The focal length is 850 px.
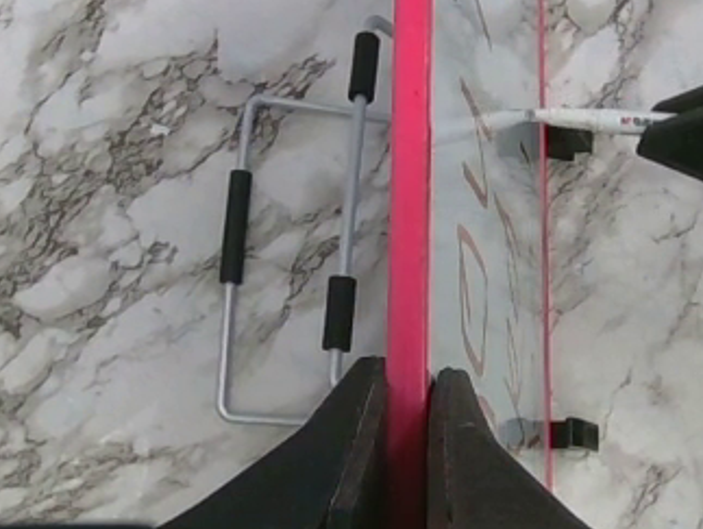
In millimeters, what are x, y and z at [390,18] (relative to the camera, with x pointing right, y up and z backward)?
(21, 127, -443)

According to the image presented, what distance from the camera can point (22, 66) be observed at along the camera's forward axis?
40.1cm

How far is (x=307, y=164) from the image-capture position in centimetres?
41.6

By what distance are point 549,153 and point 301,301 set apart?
0.151 meters

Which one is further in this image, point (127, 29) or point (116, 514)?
point (127, 29)

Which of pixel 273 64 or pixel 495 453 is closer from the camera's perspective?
pixel 495 453

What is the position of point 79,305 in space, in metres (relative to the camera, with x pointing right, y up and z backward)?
(-0.116, -0.018, -0.381)

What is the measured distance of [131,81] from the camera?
40.9 cm

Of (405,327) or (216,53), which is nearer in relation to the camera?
(405,327)

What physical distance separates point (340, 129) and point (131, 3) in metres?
0.114

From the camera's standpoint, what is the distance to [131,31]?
0.415 metres

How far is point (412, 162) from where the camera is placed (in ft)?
0.460

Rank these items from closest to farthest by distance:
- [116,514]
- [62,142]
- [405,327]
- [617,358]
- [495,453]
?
[495,453], [405,327], [116,514], [62,142], [617,358]

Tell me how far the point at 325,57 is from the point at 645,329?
21.4cm

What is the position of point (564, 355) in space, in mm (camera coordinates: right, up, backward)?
(107, -46, -417)

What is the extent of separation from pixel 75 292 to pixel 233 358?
2.88 inches

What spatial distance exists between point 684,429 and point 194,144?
0.280 m

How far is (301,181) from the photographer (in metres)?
0.413

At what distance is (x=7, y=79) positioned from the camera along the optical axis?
0.399m

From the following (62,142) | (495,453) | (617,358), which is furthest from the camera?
(617,358)

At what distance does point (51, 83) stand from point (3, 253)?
0.266ft

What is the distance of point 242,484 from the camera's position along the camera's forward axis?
0.091 meters

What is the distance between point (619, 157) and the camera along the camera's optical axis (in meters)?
0.450
